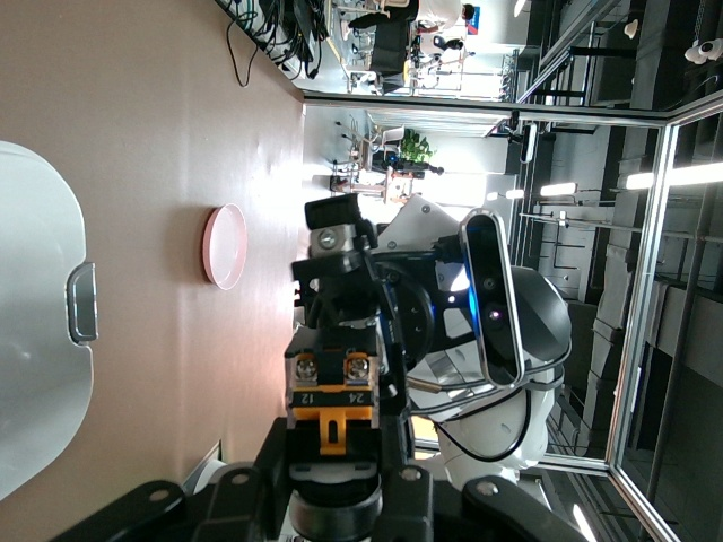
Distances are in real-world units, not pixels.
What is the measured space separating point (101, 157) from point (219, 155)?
12.71 inches

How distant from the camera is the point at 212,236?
2.673 feet

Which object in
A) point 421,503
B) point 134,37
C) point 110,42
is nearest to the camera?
point 421,503

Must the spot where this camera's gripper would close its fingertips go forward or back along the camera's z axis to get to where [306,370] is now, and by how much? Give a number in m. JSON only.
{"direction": "back", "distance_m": 0.029}

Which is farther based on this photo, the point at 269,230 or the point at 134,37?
the point at 269,230

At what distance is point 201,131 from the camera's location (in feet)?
2.501

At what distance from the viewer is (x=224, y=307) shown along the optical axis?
925 millimetres

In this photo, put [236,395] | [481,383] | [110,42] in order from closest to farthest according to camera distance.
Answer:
1. [481,383]
2. [110,42]
3. [236,395]

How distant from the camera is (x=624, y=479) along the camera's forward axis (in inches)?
59.52

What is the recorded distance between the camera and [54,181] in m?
0.305

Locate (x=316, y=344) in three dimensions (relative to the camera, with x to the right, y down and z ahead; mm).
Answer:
(-15, 22, 140)

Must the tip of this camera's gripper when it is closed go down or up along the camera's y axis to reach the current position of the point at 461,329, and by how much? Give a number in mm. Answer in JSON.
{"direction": "up", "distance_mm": 34}

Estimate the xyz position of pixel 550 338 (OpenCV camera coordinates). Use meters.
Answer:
(0.118, 0.040, 0.278)

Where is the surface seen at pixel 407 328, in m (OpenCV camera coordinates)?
(0.021, 0.026, 0.219)

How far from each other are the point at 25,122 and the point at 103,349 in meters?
0.289

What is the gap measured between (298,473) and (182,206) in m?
0.685

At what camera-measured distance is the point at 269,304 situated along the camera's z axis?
1216 millimetres

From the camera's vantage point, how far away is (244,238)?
0.964 metres

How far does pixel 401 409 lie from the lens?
185 mm

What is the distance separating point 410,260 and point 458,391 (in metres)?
0.093

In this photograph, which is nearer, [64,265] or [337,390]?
[337,390]

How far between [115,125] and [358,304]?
52.1 centimetres

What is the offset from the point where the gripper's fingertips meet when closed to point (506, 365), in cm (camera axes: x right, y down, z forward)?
(7.8, -2.0, 4.4)

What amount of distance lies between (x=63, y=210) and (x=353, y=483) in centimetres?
30.7

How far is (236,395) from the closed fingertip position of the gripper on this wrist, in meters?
0.944

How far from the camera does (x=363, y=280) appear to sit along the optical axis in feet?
0.601

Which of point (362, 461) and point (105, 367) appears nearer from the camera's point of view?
point (362, 461)
